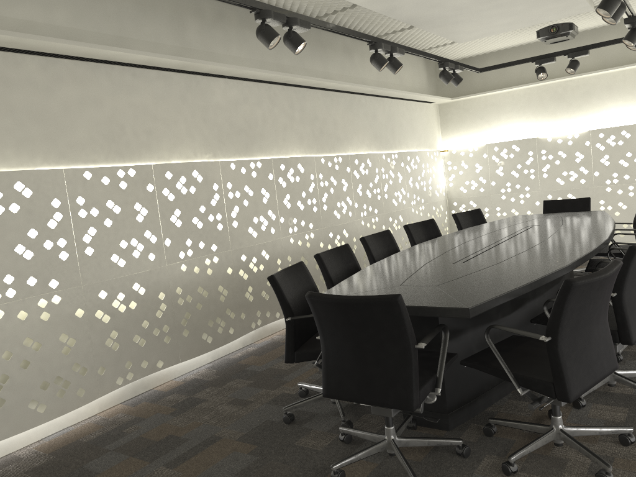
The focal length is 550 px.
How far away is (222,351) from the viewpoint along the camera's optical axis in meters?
4.01

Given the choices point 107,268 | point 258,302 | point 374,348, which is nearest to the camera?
point 374,348

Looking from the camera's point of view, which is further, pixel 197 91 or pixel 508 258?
pixel 197 91

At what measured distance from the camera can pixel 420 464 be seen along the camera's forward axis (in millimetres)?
2237

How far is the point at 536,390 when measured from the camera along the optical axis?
2.02m

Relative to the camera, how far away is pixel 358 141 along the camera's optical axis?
568cm

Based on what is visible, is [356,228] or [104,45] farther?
[356,228]

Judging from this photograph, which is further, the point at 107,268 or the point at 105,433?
the point at 107,268

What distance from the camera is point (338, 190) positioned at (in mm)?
5238

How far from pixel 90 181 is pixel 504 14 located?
2.88 meters

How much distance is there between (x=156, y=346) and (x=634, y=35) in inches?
153

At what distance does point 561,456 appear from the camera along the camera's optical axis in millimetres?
2174

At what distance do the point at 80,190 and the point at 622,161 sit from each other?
5.81m

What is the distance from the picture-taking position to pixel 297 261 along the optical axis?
15.4ft

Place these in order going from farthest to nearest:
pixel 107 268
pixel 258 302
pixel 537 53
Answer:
pixel 537 53, pixel 258 302, pixel 107 268

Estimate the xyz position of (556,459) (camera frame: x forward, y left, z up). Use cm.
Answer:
(215, -93, -87)

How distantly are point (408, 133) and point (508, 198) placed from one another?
5.07 feet

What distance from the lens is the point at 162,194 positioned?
354cm

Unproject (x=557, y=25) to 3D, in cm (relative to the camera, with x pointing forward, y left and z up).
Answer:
(513, -223, 199)

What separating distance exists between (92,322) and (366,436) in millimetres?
1701

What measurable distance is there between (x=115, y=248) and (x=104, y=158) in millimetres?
546

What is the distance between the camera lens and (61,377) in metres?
3.02

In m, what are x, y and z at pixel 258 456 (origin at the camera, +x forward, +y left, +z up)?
(2.46, 0.27, -0.97)
